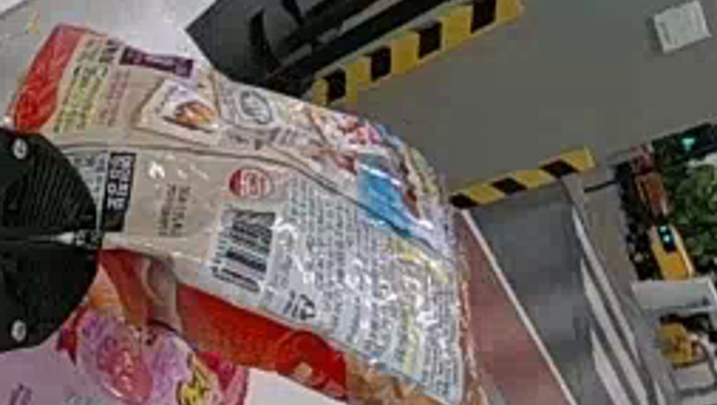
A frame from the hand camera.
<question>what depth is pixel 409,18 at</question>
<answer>~1.337 m</answer>
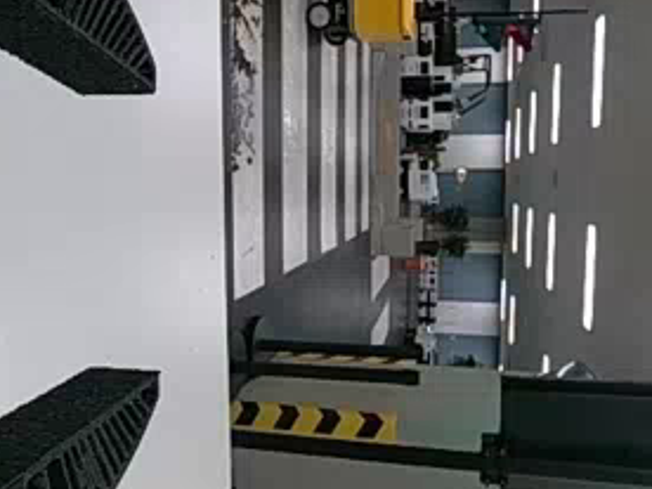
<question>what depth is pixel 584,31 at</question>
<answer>~6.302 m</answer>
